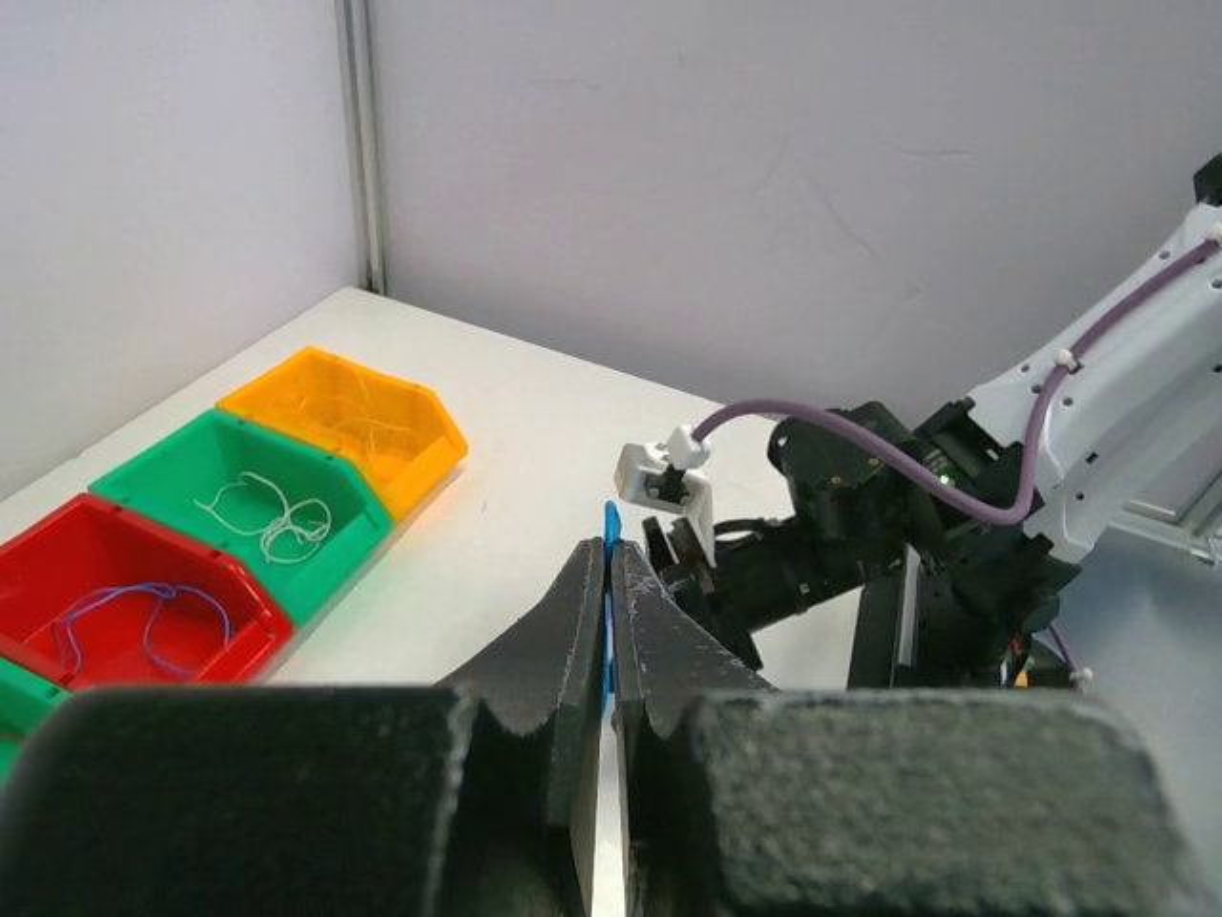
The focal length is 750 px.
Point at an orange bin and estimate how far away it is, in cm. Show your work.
Position in the image: (411, 426)
Opposite edges: (273, 367), (446, 476)
Size in pixels = √((446 - 273)² + (476 - 367)²) = 204 px
True size ≈ 18.6 cm
Distance = focal length × true size / size in pixels = 750 × 18.6 / 204 = 68.4 cm
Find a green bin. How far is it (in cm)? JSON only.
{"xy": [182, 469], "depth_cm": 59.9}
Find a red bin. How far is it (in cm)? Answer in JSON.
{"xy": [48, 575], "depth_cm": 51.4}
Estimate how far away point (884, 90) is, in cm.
68.8
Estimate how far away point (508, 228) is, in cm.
89.8
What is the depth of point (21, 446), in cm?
62.6
